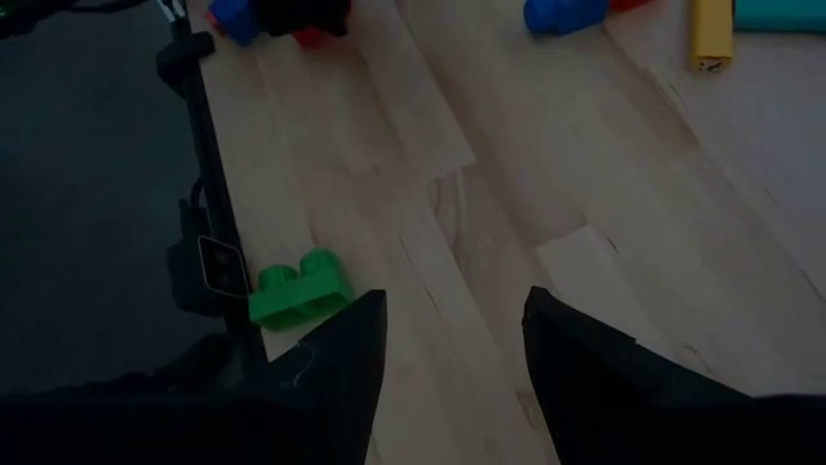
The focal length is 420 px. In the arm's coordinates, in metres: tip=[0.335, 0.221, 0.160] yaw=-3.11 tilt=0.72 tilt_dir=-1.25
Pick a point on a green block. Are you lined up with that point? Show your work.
Green block: at (297, 297)
Where the gripper would land if lowered vertically: (499, 346)
Gap right in the image ≈ -0.125 m
Gap up in the image ≈ 0.031 m
Image right, in the arm's axes = (cos(yaw), sin(yaw)) = (cos(-3.11), sin(-3.11)) = (-1.000, -0.032)
Image up, in the arm's axes = (-sin(yaw), cos(yaw)) = (0.032, -1.000)
Move = gap right × image right + gap up × image up = -0.125 × (-1.000, -0.032) + 0.031 × (0.032, -1.000) = (0.126, -0.027) m
Goal = tip + move = (0.335, 0.221) + (0.126, -0.027) = (0.461, 0.194) m
Distance to move = √(0.126² + (-0.027)²) = 0.129 m
Lined up (within 0.02 m)? 0.129 ≥ 0.02, so no
